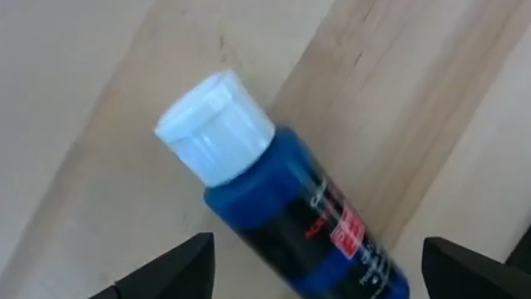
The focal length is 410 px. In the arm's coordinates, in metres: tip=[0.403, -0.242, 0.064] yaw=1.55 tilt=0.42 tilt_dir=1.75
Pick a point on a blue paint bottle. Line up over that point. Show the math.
Blue paint bottle: pixel (305, 240)
Spot straight below the gripper: (321, 251)
Error right in the image ≈ -0.007 m
Error up in the image ≈ 0.006 m
Image right, in the arm's axes = (cos(yaw), sin(yaw)) = (cos(1.55), sin(1.55)) = (0.021, 1.000)
Image up, in the arm's axes = (-sin(yaw), cos(yaw)) = (-1.000, 0.021)
Move = error right * image right + error up * image up = -0.007 * (0.021, 1.000) + 0.006 * (-1.000, 0.021) = (-0.006, -0.007) m
Goal = tip + move = (0.403, -0.242) + (-0.006, -0.007) = (0.397, -0.249) m
Distance to move = sqrt((-0.006)^2 + (-0.007)^2) = 0.009 m
Lined up already (within 0.02 m)? 0.009 < 0.02, so yes
